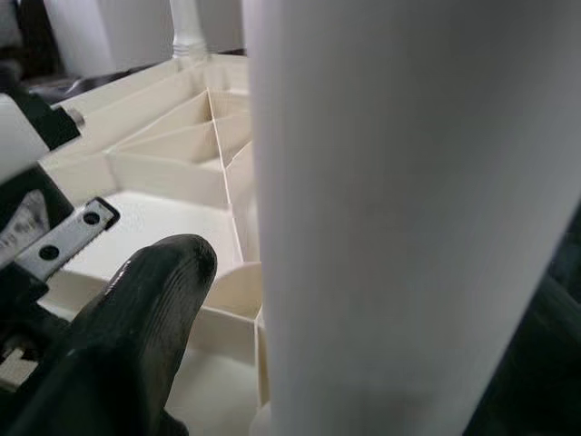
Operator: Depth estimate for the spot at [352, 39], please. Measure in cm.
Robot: ~4.4 cm
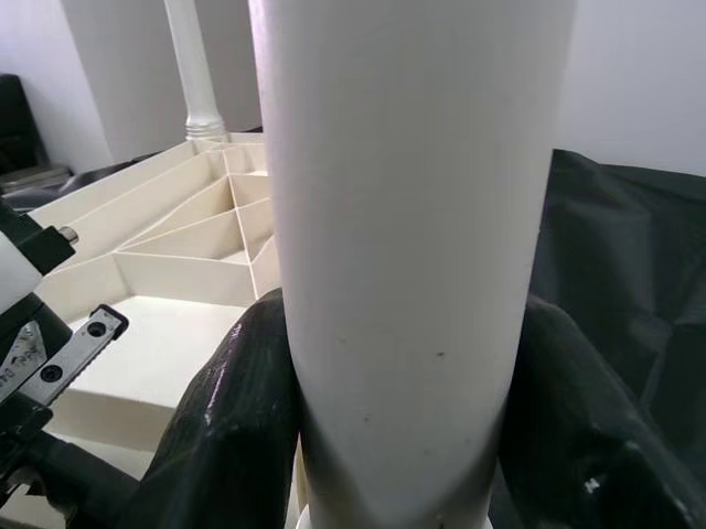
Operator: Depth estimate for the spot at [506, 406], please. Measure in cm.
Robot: ~6.8 cm
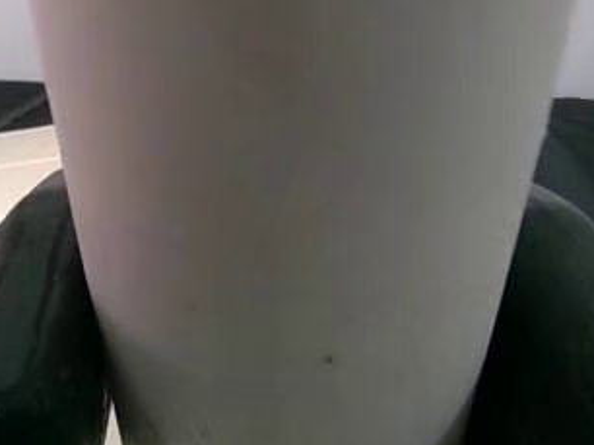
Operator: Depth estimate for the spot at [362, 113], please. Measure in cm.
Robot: ~5.2 cm
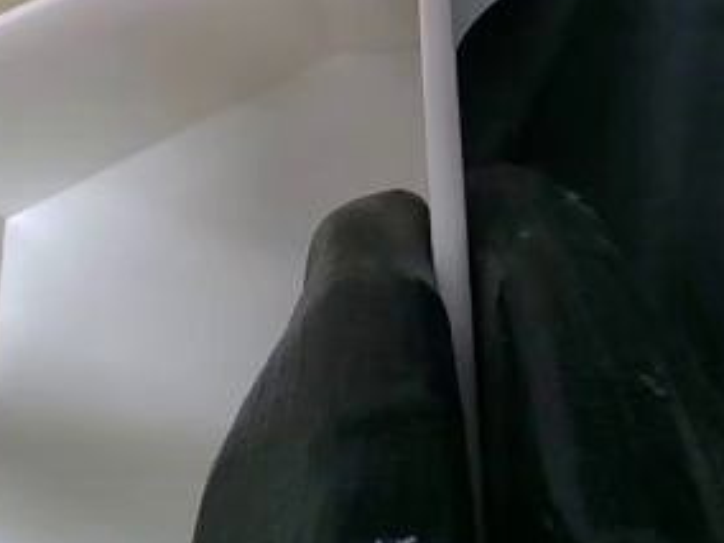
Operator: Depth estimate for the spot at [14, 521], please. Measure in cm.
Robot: ~13.1 cm
